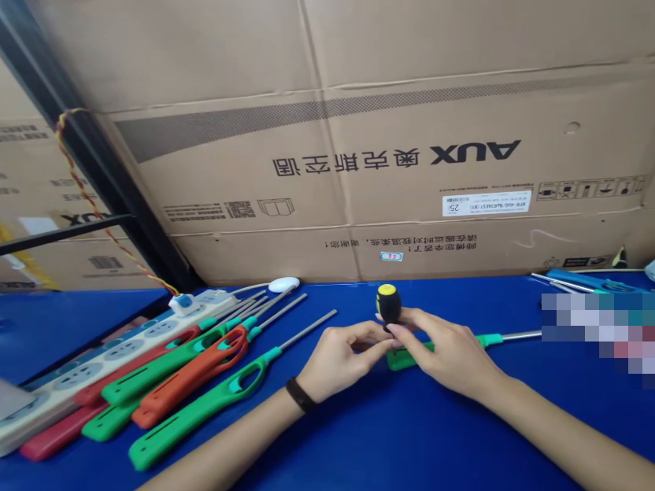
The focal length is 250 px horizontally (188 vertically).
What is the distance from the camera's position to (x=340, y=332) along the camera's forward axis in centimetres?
29.0

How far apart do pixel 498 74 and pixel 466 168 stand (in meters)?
0.16

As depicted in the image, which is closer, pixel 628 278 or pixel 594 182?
pixel 594 182

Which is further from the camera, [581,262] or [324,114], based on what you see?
[581,262]

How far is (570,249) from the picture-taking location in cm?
39.5

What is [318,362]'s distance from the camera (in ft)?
0.94

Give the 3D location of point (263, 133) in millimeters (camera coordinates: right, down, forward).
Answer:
(-94, -228, 406)

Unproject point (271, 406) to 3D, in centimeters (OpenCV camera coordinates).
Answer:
(-4.7, 19.9, 27.0)

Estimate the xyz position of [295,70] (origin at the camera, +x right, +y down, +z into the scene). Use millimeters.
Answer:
(-41, -316, 343)

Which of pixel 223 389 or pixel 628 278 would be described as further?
pixel 628 278

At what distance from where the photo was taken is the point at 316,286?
1.798 feet

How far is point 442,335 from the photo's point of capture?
0.23 metres

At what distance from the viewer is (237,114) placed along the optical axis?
400 mm

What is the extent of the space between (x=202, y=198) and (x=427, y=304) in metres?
0.53

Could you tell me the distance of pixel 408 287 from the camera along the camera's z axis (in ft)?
1.77

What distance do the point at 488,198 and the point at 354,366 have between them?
0.37 m

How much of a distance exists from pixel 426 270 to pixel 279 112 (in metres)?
0.44

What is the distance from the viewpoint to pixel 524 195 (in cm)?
34.6

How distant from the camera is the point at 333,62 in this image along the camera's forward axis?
1.057 feet

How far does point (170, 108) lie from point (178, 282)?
42.7cm

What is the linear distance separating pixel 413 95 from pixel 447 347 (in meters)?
0.41
